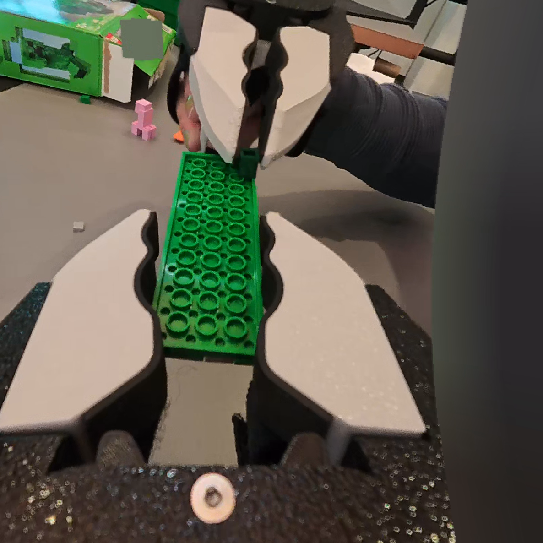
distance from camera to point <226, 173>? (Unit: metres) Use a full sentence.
Point <226, 173> appears at a camera distance of 0.149 metres.

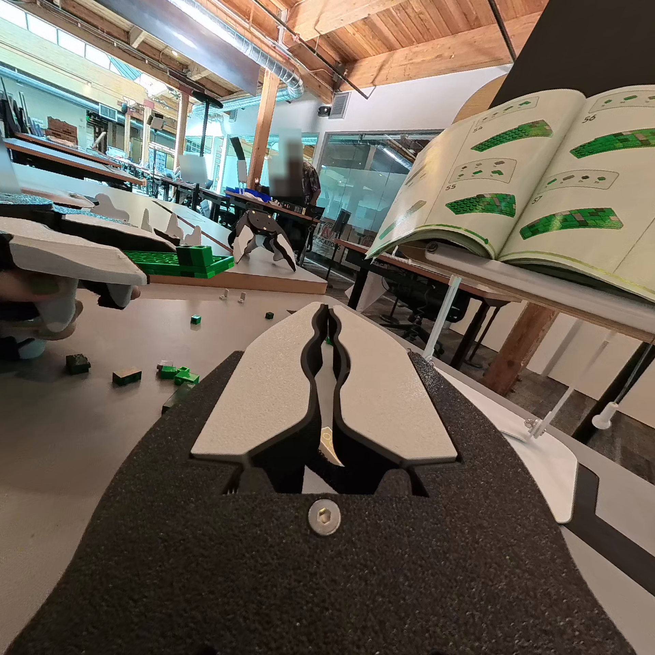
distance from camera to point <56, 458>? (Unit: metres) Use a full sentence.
Point <56, 458> appears at a camera distance of 0.150 metres.

